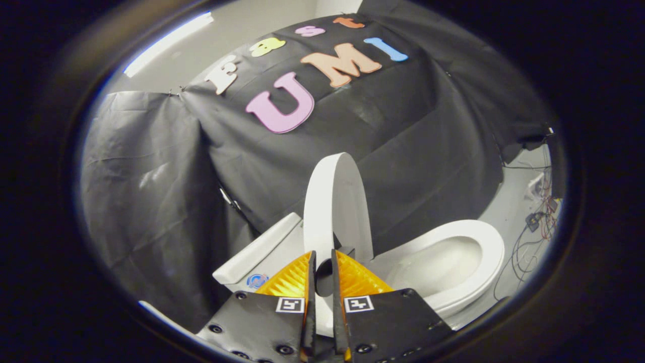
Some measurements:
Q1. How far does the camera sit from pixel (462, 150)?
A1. approx. 25.0 inches

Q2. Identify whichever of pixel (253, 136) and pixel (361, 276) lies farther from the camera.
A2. pixel (253, 136)

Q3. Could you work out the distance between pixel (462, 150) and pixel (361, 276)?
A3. approx. 36.8 inches

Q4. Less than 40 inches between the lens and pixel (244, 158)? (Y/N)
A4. Y

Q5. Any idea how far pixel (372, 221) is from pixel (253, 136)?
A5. approx. 27.9 inches

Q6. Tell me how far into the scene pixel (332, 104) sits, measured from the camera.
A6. approx. 24.8 inches

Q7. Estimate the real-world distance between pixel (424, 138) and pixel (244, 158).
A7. approx. 33.5 inches

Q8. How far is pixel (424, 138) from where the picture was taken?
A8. approx. 25.2 inches

